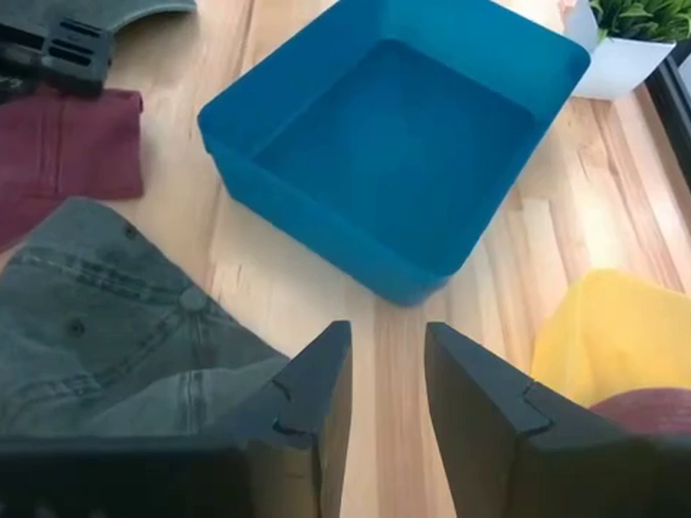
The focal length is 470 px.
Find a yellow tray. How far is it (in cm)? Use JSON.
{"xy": [632, 337], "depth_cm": 29.4}
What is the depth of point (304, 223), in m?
0.29
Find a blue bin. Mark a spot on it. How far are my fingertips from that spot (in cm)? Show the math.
Where the fingertips would meet: pixel (394, 342), depth ≈ 10.9 cm
Blue bin: pixel (373, 134), depth ≈ 38.4 cm
Ahead = object depth − fingertip depth = 38.4 − 10.9 = 27.5 cm
Right of the fingertips ≈ 0.9 cm
Down from the fingertips ≈ -12.3 cm
Straight-line distance = √(ahead² + right² + down²) = √(27.5² + 0.9² + (-12.3)²) = 30.1 cm
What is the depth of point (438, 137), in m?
0.39
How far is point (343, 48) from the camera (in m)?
0.40
